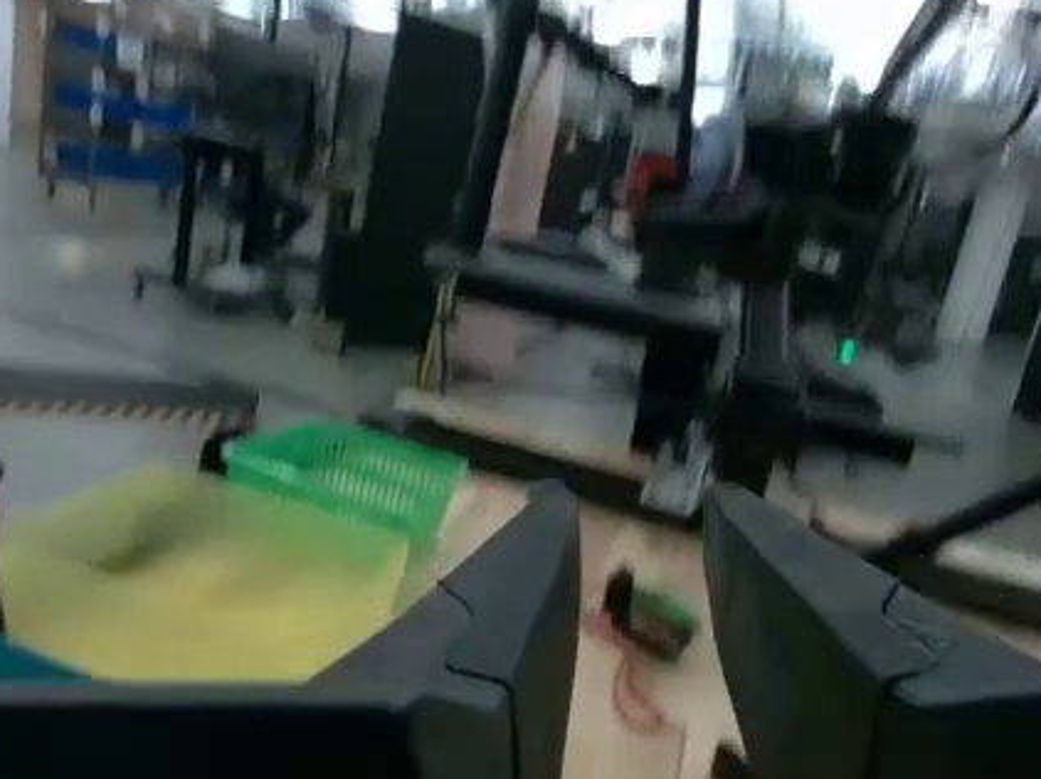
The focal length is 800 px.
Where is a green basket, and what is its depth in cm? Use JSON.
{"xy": [376, 479], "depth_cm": 65.2}
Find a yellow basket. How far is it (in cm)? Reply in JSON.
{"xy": [178, 578], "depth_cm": 49.8}
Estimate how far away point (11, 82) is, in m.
5.184
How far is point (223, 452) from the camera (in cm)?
56.5
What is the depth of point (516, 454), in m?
0.794
